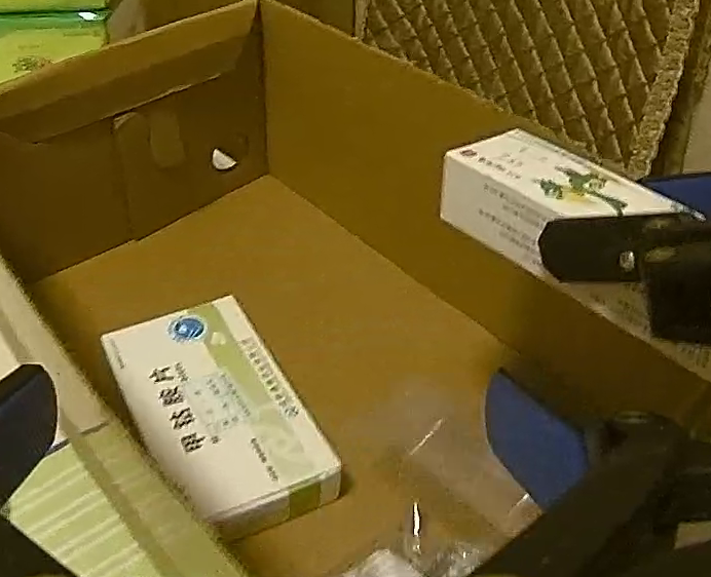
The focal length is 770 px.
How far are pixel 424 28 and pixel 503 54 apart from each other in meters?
0.112

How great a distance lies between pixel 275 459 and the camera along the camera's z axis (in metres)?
0.316

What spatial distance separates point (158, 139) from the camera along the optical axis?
424mm

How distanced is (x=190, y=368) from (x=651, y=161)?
21.35 inches

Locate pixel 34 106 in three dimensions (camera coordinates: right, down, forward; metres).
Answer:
(-0.163, -0.091, 0.358)

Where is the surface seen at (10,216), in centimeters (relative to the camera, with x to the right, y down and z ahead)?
(-18.7, -3.7, 38.6)

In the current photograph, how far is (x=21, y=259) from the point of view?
407 millimetres

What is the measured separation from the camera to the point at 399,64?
36.5 centimetres

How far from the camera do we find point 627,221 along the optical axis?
19.3 cm

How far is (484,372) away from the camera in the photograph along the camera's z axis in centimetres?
39.1

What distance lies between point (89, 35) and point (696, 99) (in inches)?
23.38

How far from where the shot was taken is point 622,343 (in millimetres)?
330

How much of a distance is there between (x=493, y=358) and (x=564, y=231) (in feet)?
0.628

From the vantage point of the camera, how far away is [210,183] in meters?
0.474

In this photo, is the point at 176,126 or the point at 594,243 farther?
the point at 176,126

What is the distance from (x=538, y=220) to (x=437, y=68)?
683 mm

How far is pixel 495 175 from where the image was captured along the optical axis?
0.794ft

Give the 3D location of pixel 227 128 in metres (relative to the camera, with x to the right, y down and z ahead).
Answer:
(-0.078, -0.098, 0.460)

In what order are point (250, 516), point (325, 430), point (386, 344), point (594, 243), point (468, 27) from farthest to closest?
point (468, 27) > point (386, 344) > point (325, 430) > point (250, 516) > point (594, 243)

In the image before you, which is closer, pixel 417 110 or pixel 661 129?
pixel 417 110

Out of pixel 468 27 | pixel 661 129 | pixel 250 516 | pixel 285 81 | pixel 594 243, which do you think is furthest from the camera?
pixel 468 27
